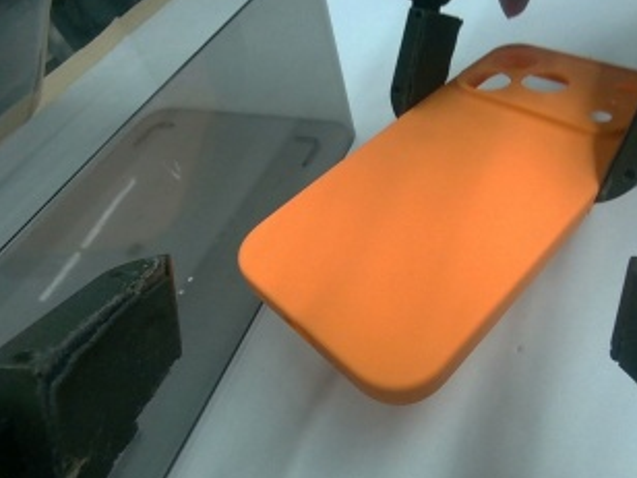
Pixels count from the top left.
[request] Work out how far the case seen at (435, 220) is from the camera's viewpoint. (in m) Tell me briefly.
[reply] About 0.131 m.
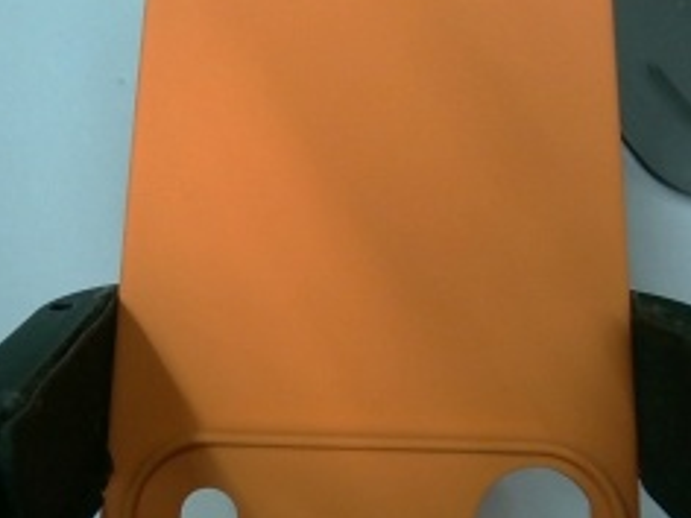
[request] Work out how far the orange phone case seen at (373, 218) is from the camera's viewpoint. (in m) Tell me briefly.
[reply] About 0.084 m.
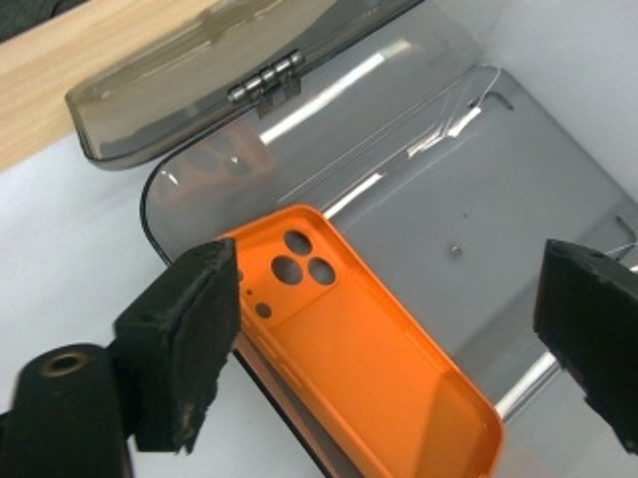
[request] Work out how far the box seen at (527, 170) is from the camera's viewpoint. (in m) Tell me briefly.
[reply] About 0.254 m.
